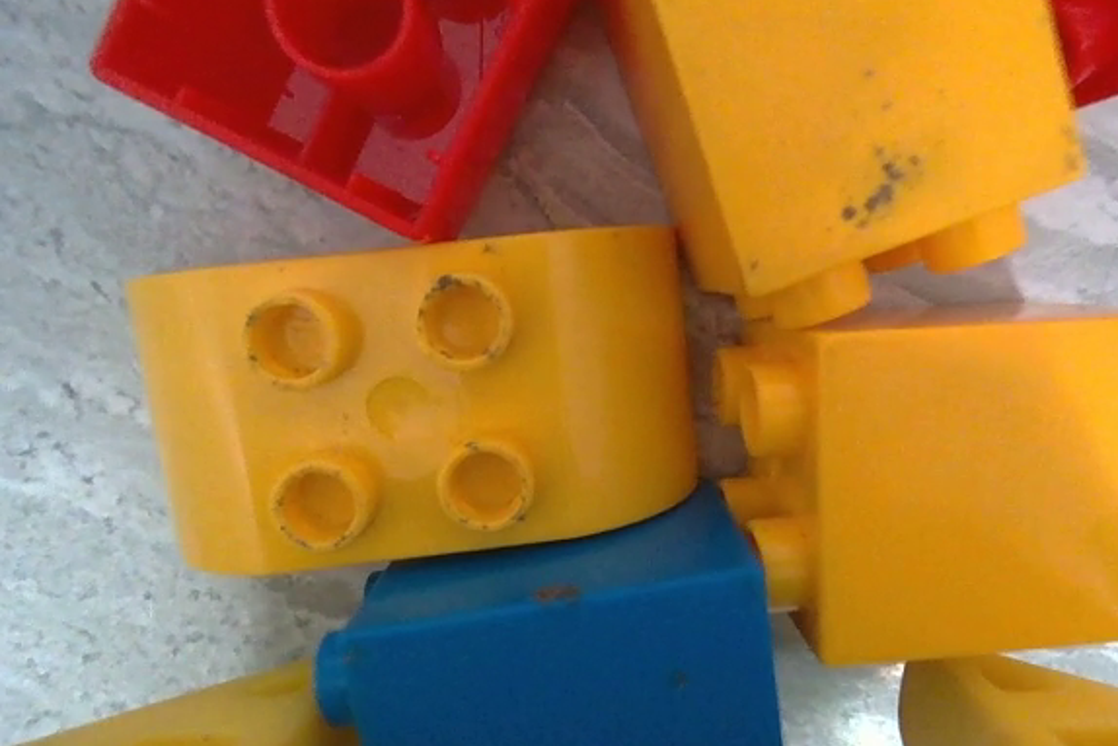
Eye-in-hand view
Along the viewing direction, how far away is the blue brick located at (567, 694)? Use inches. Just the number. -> 2.6
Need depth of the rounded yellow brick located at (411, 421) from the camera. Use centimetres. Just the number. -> 7.6
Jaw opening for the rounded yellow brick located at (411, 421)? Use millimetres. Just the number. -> 30
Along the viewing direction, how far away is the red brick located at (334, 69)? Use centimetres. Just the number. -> 7.1
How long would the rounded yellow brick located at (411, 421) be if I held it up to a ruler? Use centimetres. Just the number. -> 5.6
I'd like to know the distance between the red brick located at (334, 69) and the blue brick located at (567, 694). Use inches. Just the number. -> 2.4
